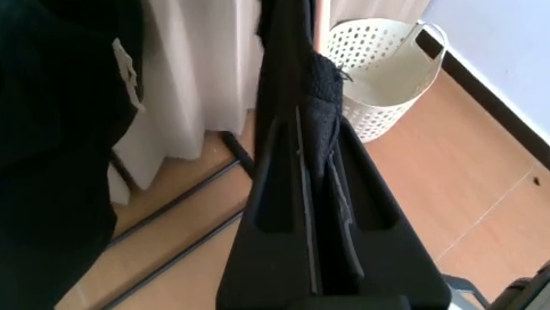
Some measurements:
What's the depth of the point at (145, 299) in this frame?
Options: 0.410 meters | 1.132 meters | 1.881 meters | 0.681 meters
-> 1.132 meters
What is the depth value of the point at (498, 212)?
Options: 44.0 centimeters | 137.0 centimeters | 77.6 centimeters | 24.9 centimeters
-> 137.0 centimeters
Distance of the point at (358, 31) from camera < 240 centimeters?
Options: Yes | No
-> Yes
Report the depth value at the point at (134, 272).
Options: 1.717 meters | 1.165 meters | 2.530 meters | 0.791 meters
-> 1.165 meters
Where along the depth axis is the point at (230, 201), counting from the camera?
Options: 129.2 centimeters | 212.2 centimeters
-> 129.2 centimeters
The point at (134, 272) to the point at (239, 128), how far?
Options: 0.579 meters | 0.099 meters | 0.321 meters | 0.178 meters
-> 0.579 meters
